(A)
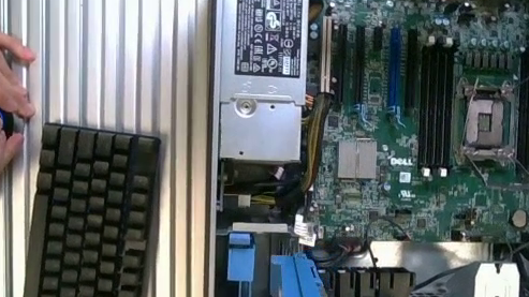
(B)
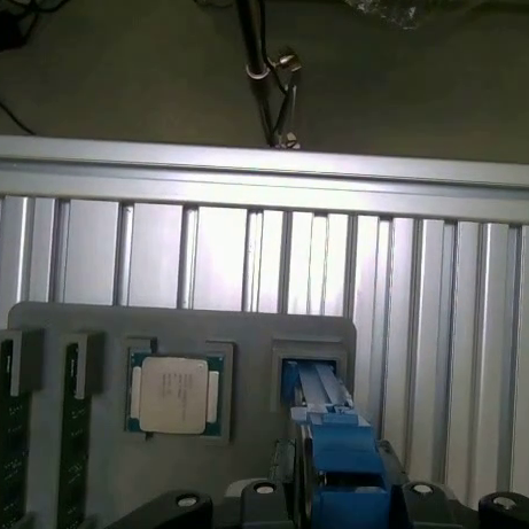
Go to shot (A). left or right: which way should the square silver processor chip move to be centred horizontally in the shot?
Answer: Left
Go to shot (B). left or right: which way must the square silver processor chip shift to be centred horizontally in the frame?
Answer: Right
